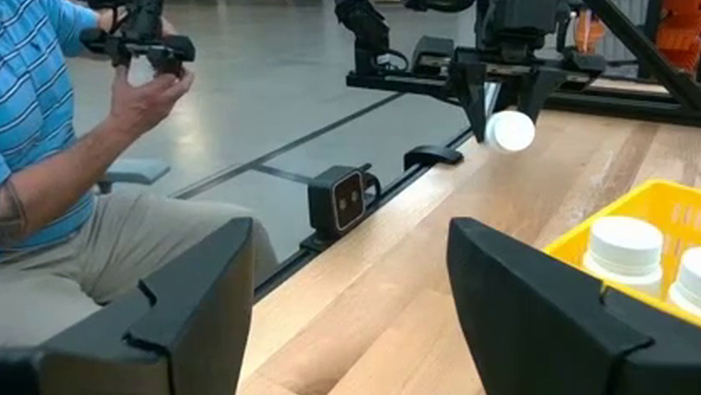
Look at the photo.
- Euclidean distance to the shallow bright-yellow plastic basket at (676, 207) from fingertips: 15.0 inches.
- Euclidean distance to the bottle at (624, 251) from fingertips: 10.1 inches.
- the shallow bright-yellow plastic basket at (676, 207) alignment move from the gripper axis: 10.3 inches right / 4.8 inches down.
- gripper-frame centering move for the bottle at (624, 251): 6.7 inches right / 4.1 inches down.
